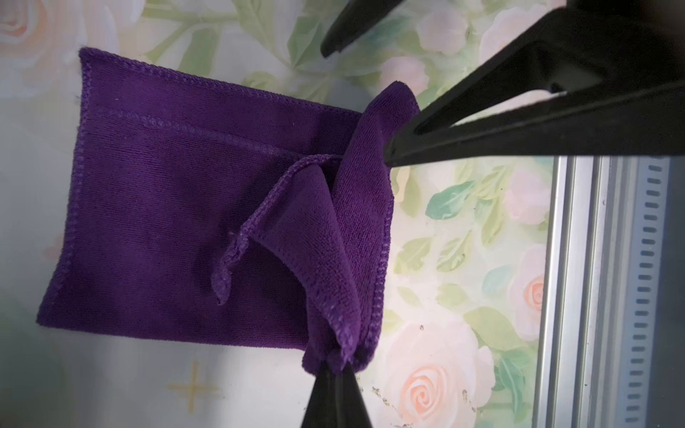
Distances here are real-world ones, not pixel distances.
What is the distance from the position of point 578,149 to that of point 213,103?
0.595 ft

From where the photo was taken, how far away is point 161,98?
149 mm

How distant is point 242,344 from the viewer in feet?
0.533

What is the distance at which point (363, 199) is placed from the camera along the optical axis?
136 millimetres

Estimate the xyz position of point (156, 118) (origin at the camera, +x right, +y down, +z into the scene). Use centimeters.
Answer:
(-11.2, -6.0, 14.8)

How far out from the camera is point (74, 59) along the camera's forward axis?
5.61 inches

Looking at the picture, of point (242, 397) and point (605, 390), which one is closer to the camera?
point (242, 397)

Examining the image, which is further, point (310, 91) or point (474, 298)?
point (474, 298)

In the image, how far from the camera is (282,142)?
16.4 cm

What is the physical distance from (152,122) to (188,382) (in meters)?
0.160

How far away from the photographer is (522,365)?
0.212m

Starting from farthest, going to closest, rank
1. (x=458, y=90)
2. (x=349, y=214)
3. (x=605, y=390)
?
(x=605, y=390)
(x=349, y=214)
(x=458, y=90)

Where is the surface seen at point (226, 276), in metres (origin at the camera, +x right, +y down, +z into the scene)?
(-0.072, 0.033, 0.154)

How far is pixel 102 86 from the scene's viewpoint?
0.144m

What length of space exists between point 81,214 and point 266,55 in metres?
0.148

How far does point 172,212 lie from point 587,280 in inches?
13.76

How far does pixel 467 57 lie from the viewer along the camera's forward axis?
0.628 feet

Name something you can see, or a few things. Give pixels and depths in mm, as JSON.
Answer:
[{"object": "dishcloth", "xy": [178, 223], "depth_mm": 151}]
